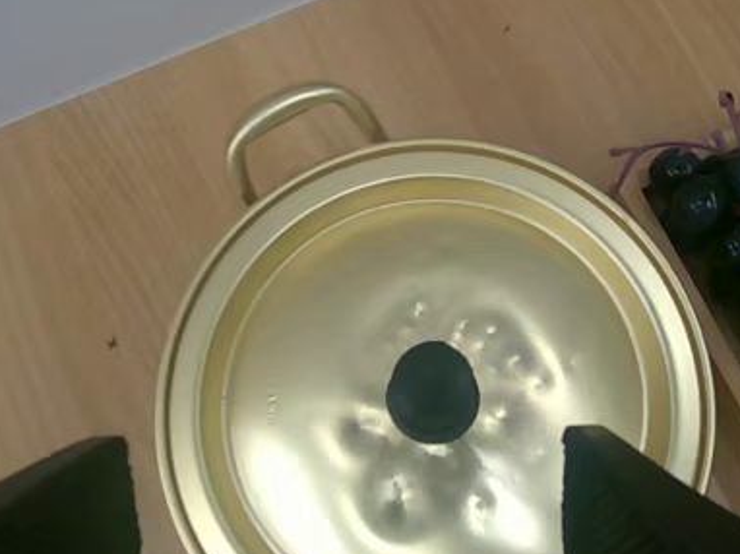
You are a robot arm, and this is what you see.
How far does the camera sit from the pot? approx. 0.24 meters
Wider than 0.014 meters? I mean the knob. yes
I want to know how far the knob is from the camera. approx. 0.21 meters
